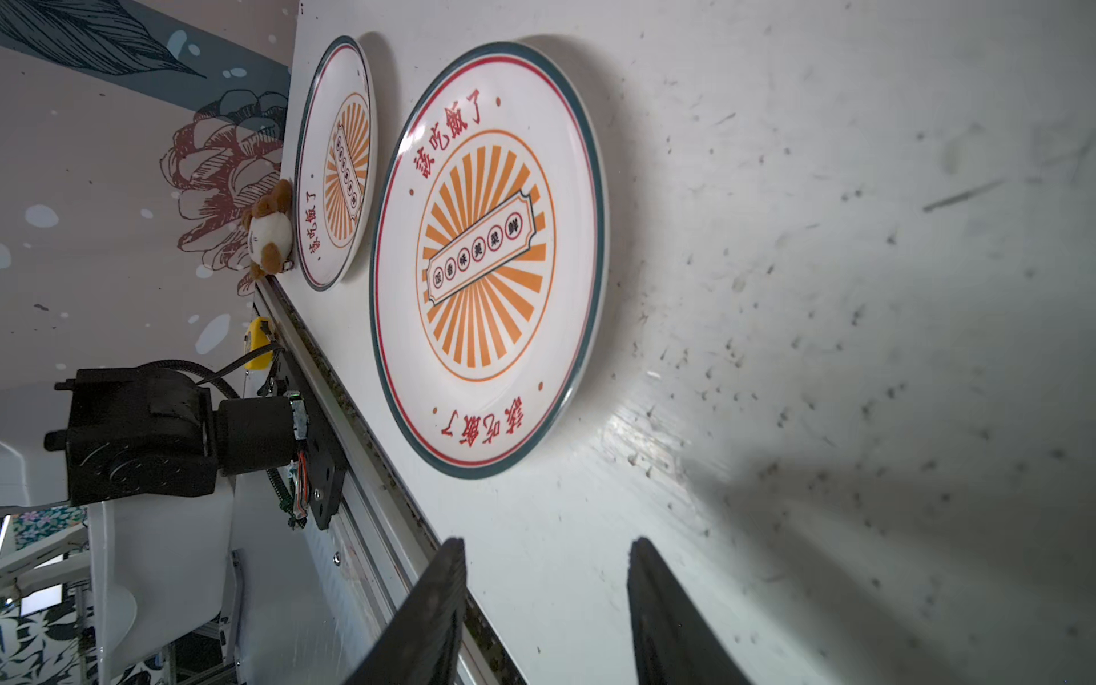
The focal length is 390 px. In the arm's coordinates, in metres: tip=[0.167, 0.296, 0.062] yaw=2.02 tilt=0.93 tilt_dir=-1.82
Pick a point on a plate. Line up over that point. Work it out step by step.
Plate: at (492, 217)
Where the gripper would land: (647, 505)
Gap right in the image ≈ -0.074 m
Gap up in the image ≈ 0.109 m
Image right, in the arm's axes = (cos(yaw), sin(yaw)) = (cos(2.02), sin(2.02)) = (-0.434, 0.901)
Image up, in the arm's axes = (-sin(yaw), cos(yaw)) = (-0.901, -0.434)
Move = gap right × image right + gap up × image up = -0.074 × (-0.434, 0.901) + 0.109 × (-0.901, -0.434) = (-0.066, -0.114) m
Goal = tip + move = (0.167, 0.296) + (-0.066, -0.114) = (0.101, 0.182) m
Length of the move = √((-0.066)² + (-0.114)²) = 0.132 m
Lined up to begin with (within 0.02 m)? 0.132 ≥ 0.02, so no
